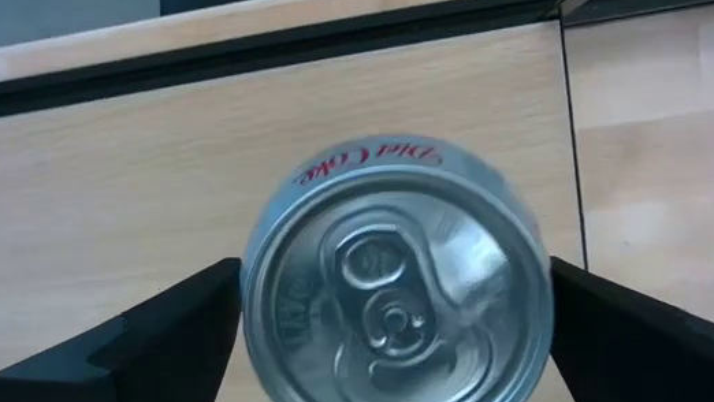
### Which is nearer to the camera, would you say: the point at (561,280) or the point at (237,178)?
point at (561,280)

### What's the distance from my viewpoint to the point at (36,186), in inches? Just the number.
8.2

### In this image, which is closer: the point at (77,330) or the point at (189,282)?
point at (189,282)

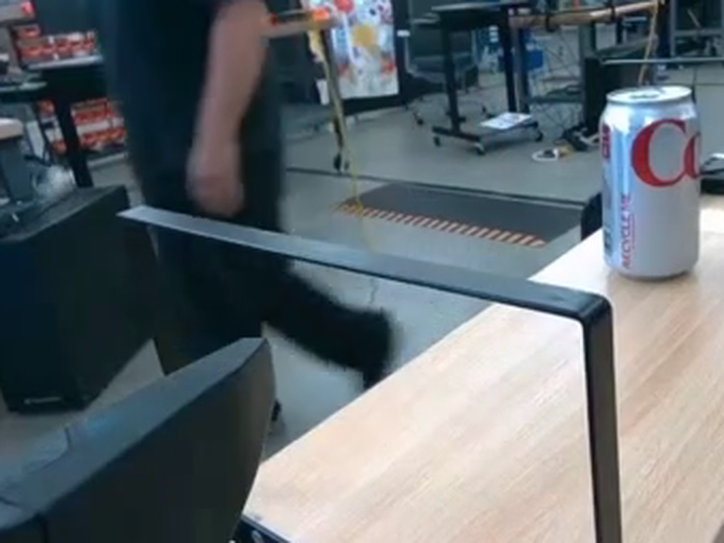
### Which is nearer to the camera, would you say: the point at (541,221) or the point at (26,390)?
point at (26,390)

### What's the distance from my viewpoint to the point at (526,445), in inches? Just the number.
12.1

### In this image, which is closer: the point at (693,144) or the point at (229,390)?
point at (229,390)

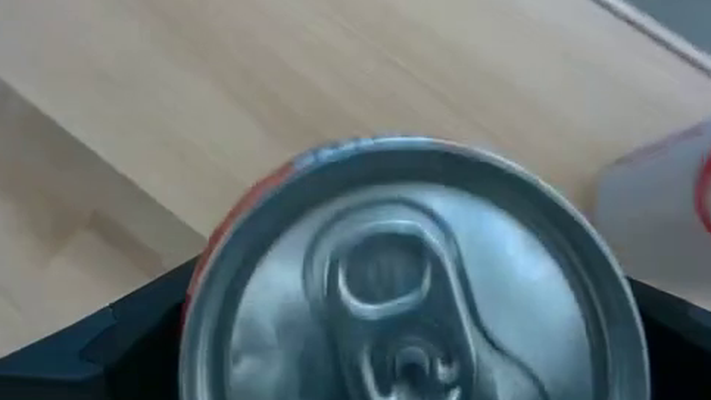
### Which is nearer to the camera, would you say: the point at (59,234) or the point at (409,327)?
point at (409,327)

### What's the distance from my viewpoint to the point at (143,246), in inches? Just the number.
9.9

